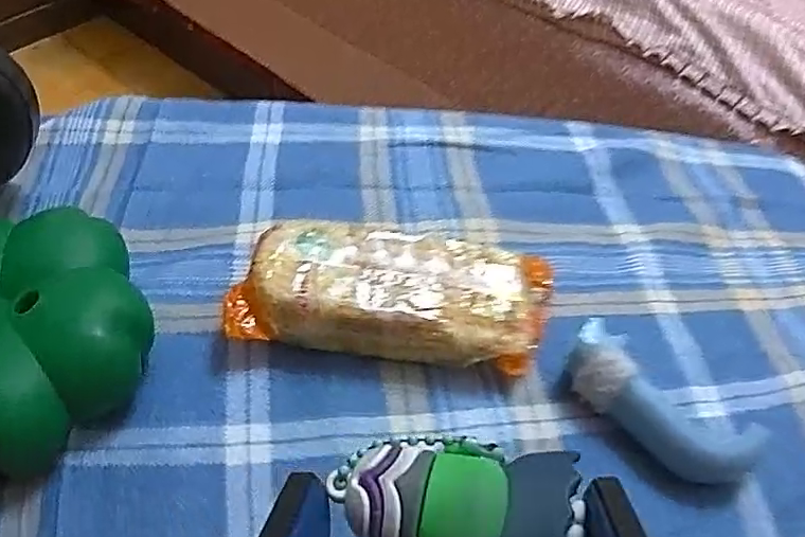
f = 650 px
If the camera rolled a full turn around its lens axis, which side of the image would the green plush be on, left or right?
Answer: Left
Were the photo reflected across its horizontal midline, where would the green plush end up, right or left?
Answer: Left
